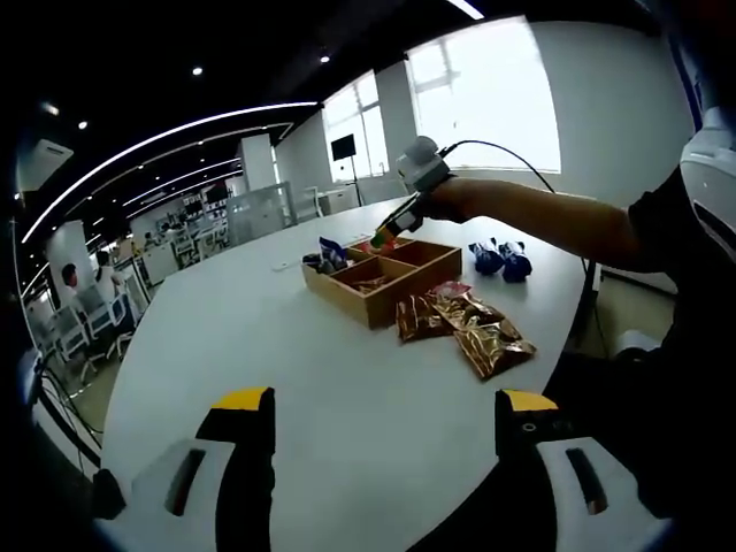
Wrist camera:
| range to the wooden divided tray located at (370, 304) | 29 cm. |
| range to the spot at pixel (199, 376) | 24 cm. |
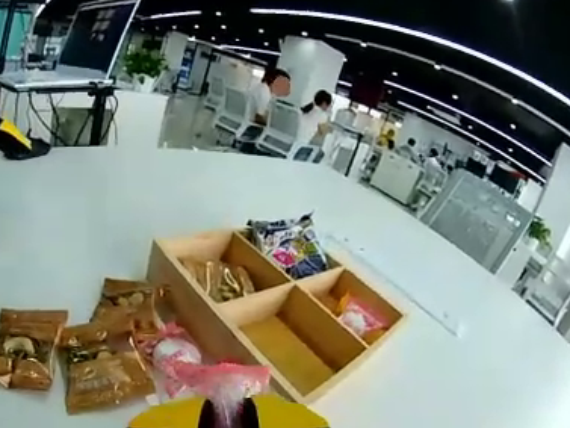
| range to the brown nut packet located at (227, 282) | 31 cm. |
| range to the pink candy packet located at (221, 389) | 11 cm. |
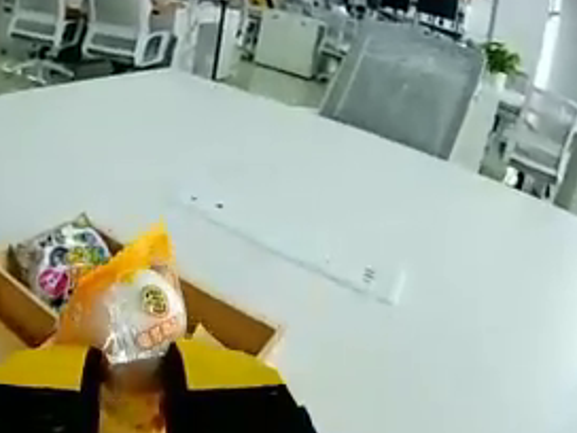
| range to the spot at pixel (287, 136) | 84 cm. |
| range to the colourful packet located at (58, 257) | 30 cm. |
